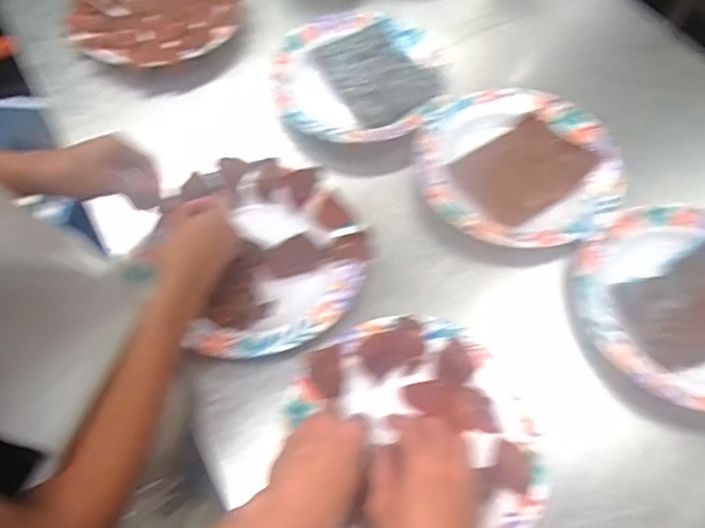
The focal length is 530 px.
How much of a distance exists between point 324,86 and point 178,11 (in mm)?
271

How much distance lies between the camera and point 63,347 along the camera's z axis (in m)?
0.387

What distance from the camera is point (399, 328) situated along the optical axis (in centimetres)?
57.1

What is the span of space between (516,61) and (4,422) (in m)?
0.853

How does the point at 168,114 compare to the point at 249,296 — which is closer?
the point at 249,296

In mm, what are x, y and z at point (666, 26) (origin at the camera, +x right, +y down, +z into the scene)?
(506, -382, 857)

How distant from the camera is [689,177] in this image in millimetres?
798

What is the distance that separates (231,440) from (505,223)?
409mm

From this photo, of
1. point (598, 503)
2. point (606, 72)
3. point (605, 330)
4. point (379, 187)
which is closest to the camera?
point (598, 503)

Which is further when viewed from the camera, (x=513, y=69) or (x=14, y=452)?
(x=513, y=69)

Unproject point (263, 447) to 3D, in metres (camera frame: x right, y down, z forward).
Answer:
(-0.089, 0.183, 0.529)

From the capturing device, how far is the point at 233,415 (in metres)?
0.546

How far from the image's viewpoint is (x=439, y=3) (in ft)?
3.000

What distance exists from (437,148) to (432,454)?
1.334 feet

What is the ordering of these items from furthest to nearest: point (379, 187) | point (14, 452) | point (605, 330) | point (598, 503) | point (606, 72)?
point (606, 72) → point (379, 187) → point (605, 330) → point (598, 503) → point (14, 452)

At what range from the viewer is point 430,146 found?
27.17 inches

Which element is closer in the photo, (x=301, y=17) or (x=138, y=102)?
(x=138, y=102)

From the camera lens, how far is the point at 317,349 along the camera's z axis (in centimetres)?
55.4

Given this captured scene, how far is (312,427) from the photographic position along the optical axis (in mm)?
460

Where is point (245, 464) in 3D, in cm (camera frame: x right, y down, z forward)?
(-10.7, 20.0, 52.8)

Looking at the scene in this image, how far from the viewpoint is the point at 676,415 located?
21.89 inches

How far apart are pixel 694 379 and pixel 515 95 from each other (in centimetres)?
41.3
